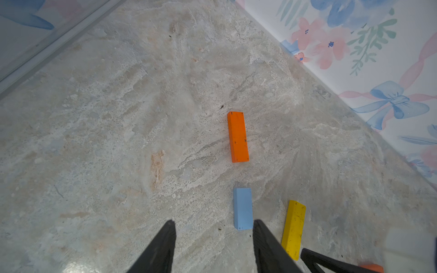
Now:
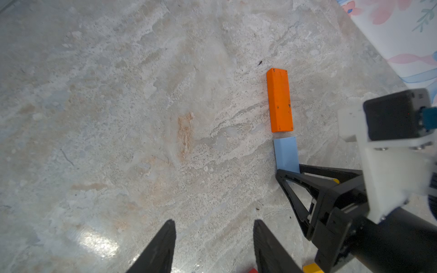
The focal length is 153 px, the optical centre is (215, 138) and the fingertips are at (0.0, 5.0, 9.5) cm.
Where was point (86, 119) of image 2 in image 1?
[76, 160]
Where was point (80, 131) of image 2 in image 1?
[70, 170]
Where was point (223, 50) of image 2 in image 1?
[190, 99]
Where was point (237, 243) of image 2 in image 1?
[201, 261]
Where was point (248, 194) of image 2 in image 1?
[211, 216]
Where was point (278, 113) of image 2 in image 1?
[236, 147]
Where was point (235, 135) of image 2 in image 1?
[199, 167]
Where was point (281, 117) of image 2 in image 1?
[238, 150]
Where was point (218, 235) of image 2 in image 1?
[184, 254]
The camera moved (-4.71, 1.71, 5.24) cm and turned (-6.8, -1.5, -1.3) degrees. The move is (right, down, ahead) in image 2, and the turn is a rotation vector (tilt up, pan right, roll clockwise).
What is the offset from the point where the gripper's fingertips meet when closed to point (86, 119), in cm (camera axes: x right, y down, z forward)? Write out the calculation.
Match in image 1: (76, 160)
Lens distortion: small, but non-square pixels can throw off triangulation
Depth ≈ 15.7 cm
Right of the camera = (x − centre x) × depth ÷ focal length = (86 − 215) × 15.7 ÷ 153 = -13.2 cm
Down from the camera = (y − centre y) × depth ÷ focal length = (119 − 138) × 15.7 ÷ 153 = -1.9 cm
Offset = (right, down, depth) − fingertips = (-13.2, -1.9, 15.7) − (0.0, 5.0, 9.5) = (-13.2, -6.9, 6.2) cm
Between the fingers? no
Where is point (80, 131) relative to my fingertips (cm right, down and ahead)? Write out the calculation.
Match in image 1: (70, 170)
Lens distortion: small, but non-square pixels can throw off triangulation
Depth ≈ 15.4 cm
Right of the camera = (x − centre x) × depth ÷ focal length = (80 − 215) × 15.4 ÷ 153 = -13.6 cm
Down from the camera = (y − centre y) × depth ÷ focal length = (131 − 138) × 15.4 ÷ 153 = -0.7 cm
Offset = (right, down, depth) − fingertips = (-13.6, -0.7, 15.4) − (0.0, 5.0, 9.5) = (-13.6, -5.7, 5.9) cm
Between the fingers? no
